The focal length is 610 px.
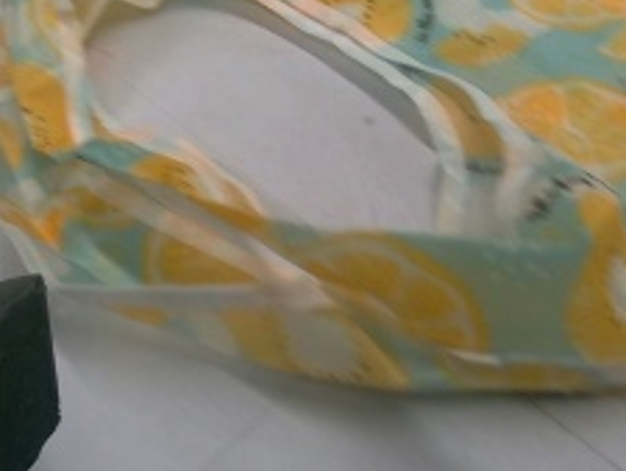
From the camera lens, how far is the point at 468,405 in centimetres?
15.2

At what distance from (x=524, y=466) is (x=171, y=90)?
17.3cm

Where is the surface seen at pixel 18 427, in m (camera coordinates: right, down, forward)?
(-0.038, 0.025, 0.076)

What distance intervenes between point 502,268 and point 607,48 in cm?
14.2

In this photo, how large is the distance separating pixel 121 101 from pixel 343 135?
0.09 m

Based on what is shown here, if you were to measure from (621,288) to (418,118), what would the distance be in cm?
9.8

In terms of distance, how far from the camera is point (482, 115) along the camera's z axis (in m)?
0.19

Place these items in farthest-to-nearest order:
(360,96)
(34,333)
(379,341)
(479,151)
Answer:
(360,96) > (479,151) > (379,341) > (34,333)

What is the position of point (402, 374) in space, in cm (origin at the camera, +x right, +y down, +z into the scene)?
(2.0, 3.1, 13.6)

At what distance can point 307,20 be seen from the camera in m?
0.24

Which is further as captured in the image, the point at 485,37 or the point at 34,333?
the point at 485,37

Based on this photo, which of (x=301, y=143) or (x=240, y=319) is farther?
(x=301, y=143)

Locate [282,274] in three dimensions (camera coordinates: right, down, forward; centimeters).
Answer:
(-0.7, 0.9, 13.2)

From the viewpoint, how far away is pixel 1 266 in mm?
189

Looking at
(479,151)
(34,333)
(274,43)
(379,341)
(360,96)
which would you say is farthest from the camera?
(274,43)

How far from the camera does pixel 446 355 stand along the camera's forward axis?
131mm

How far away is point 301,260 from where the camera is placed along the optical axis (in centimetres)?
12.9

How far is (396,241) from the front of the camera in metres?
0.12

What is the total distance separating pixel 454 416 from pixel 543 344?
0.04 m

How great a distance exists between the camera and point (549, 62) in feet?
0.71

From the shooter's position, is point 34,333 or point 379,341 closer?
point 34,333

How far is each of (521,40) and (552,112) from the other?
0.121ft

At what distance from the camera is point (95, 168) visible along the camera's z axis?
0.16m
